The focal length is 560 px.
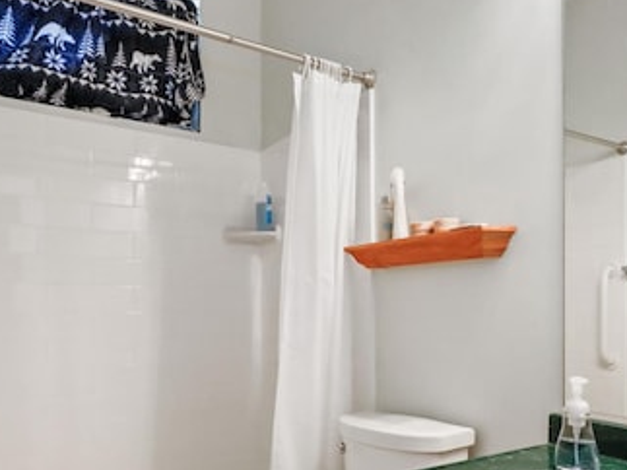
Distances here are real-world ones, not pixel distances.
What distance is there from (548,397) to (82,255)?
185cm

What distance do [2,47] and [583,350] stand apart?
2.35 metres

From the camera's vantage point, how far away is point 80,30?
99.0 inches

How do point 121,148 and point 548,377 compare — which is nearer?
point 548,377

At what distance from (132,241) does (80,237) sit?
0.67ft

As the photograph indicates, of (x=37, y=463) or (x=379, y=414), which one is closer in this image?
(x=379, y=414)

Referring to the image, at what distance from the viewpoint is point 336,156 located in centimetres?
193

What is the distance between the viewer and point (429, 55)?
178cm

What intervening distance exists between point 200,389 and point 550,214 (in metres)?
1.76

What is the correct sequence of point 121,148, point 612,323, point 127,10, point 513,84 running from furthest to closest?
point 121,148, point 127,10, point 513,84, point 612,323

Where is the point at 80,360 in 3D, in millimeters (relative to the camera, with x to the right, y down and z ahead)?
(-945, 519, 2289)

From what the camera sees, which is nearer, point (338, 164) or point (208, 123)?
point (338, 164)

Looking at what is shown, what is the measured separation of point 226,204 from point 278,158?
328 mm

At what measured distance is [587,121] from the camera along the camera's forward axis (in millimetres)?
1292

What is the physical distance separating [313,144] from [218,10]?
4.08ft

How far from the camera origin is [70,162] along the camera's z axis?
235 cm

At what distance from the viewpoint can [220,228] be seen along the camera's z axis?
2635 millimetres

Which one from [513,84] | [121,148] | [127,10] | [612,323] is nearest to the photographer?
[612,323]

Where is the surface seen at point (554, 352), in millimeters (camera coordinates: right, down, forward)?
(591, 290, 1315)

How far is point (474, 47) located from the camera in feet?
5.31

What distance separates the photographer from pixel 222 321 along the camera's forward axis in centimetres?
260

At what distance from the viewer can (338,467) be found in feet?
5.95

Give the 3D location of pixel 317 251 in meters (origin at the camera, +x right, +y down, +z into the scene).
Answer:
(0.02, 0.06, 1.88)
